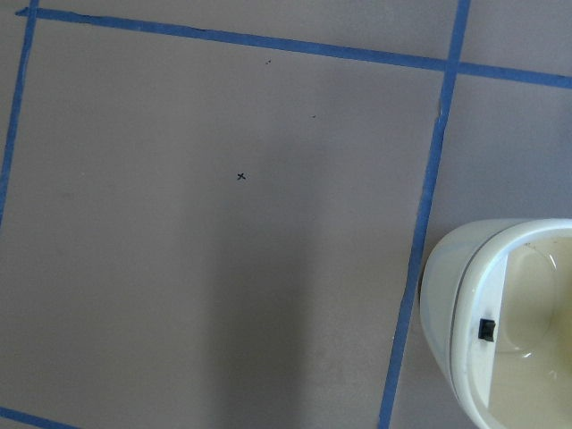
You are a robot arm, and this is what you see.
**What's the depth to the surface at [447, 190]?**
It's 35.9 cm away.

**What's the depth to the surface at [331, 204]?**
It's 37.1 cm away.

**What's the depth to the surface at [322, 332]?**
It's 37.4 cm away.

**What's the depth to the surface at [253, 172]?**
It's 38.0 cm away.

